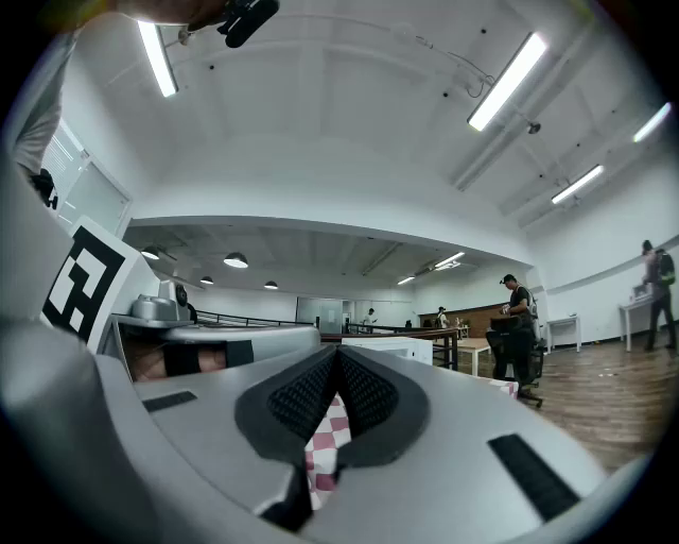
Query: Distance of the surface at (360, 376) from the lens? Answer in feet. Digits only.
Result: 0.3
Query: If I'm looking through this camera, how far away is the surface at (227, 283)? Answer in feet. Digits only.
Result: 17.3
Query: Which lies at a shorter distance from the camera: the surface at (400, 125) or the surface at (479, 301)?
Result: surface at (400, 125)
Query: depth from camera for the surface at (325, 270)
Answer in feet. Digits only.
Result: 20.3
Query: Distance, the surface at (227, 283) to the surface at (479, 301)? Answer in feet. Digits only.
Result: 28.3
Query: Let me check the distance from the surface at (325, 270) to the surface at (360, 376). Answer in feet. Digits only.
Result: 20.1
